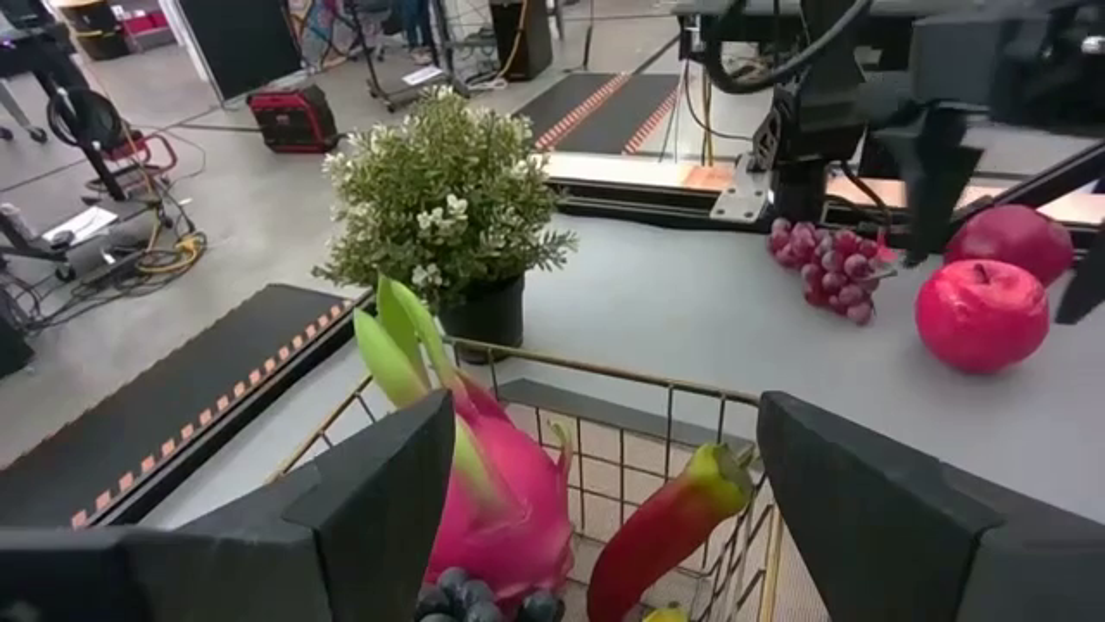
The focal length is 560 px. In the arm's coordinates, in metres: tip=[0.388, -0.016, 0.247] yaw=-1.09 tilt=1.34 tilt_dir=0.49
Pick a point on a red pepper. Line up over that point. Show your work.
Red pepper: at (665, 526)
Going straight down, the gripper lands: below the image
Offset right in the image ≈ 0.032 m
Offset up in the image ≈ 0.085 m
Image right, in the arm's axes = (cos(yaw), sin(yaw)) = (cos(-1.09), sin(-1.09)) = (0.462, -0.887)
Image up, in the arm's axes = (-sin(yaw), cos(yaw)) = (0.887, 0.462)
Move = offset right · image right + offset up · image up = 0.032 · (0.462, -0.887) + 0.085 · (0.887, 0.462) = (0.090, 0.011) m
Target = tip + move = (0.388, -0.016) + (0.090, 0.011) = (0.478, -0.005) m
Distance to move = √(0.090² + 0.011²) = 0.091 m
Lined up before the move (within 0.02 m)? 0.091 ≥ 0.02, so no
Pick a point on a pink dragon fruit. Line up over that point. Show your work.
Pink dragon fruit: at (492, 503)
Going straight down, the gripper lands: below the image
Offset right in the image ≈ -0.049 m
Offset up in the image ≈ 0.090 m
Image right, in the arm's axes = (cos(yaw), sin(yaw)) = (cos(-1.09), sin(-1.09)) = (0.462, -0.887)
Image up, in the arm's axes = (-sin(yaw), cos(yaw)) = (0.887, 0.462)
Move = offset right · image right + offset up · image up = -0.049 · (0.462, -0.887) + 0.090 · (0.887, 0.462) = (0.057, 0.085) m
Target = tip + move = (0.388, -0.016) + (0.057, 0.085) = (0.445, 0.069) m
Distance to move = √(0.057² + 0.085²) = 0.102 m
Lined up before the move (within 0.02 m)? 0.102 ≥ 0.02, so no
